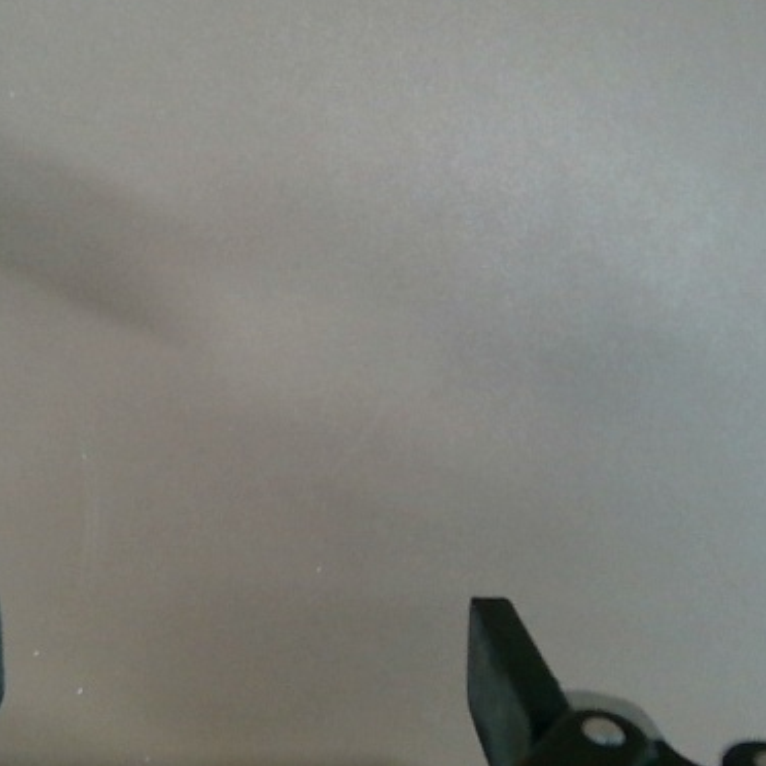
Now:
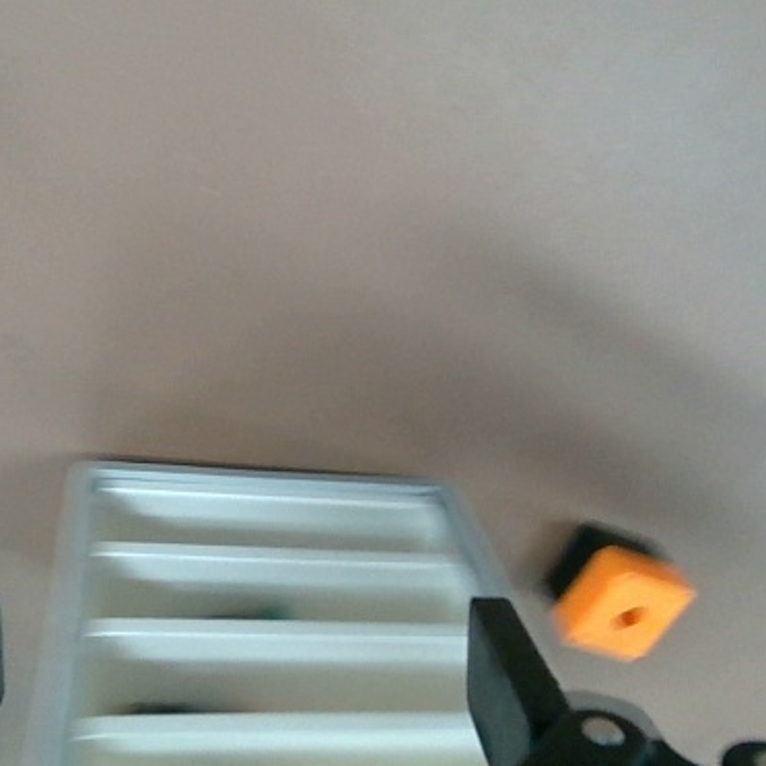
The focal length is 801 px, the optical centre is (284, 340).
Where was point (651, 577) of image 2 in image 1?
out of view
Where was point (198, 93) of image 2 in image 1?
[44, 569]
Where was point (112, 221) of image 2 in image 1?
out of view
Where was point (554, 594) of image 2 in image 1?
out of view
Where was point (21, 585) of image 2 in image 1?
out of view
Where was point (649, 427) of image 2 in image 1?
out of view
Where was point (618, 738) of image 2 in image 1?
on the gripper
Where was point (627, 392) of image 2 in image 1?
out of view
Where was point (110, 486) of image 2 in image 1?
out of view
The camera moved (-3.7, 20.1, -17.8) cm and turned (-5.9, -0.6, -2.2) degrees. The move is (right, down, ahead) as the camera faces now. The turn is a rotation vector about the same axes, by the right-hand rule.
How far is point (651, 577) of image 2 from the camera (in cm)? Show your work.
In image 1: out of view, so can't triangulate
Estimated depth ≈ 63.5 cm
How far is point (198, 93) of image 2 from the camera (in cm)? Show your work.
In image 1: (44, 569)
Lens distortion: small
With the camera's turn undone = (44, 569) rotated by (5.9, 0.6, 2.2) degrees = (52, 473)
Parallax in y = 473 - 93 = 380 px
Pixels from centre = 473 - 340 = 133 px
Depth = (focal length × move down - pixels from centre × move ahead) / parallax = (801 × 20.1 - 133 × (-17.8)) / 380 = (16100.1 - (-2367.4)) / 380 = 18467.5 / 380 = 48.6 cm
